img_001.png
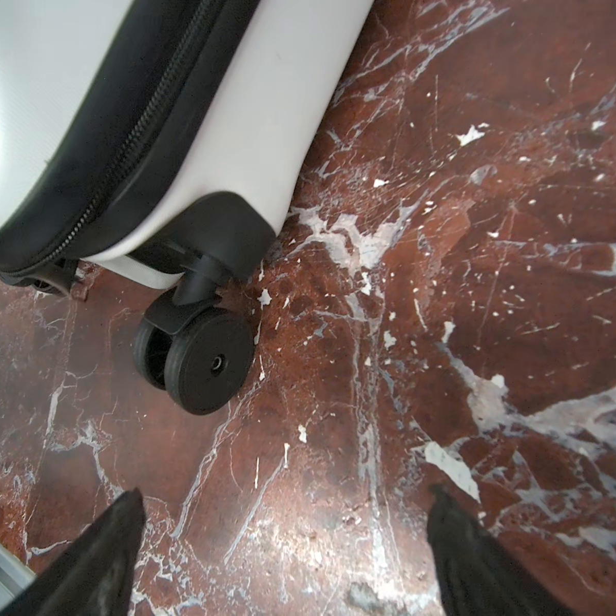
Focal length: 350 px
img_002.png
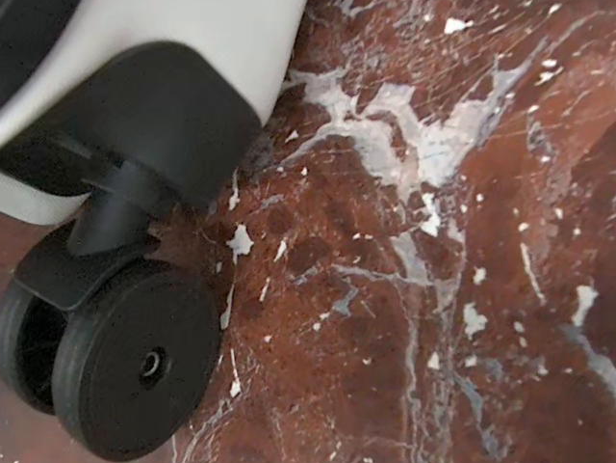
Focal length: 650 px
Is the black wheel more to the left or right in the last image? left
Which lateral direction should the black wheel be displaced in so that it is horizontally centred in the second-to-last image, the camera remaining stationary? right
